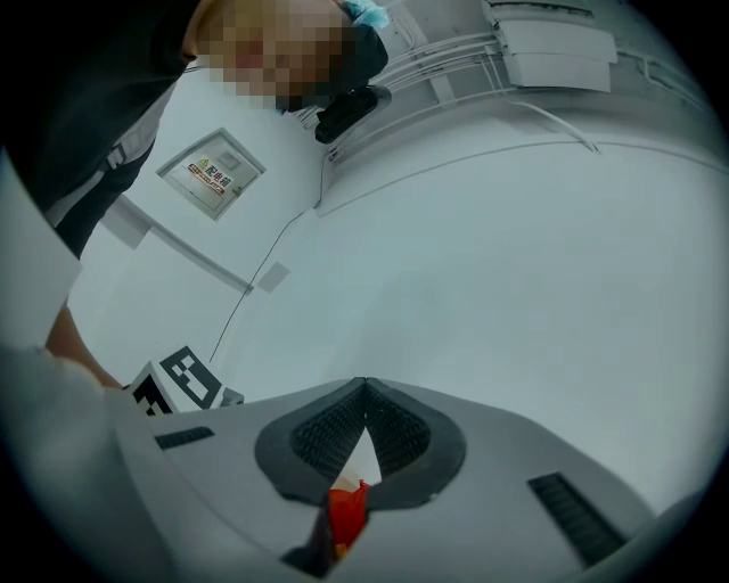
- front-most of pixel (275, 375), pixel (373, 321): pixel (373, 321)
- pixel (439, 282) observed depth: 43.9 centimeters
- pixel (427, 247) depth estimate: 51.3 centimeters
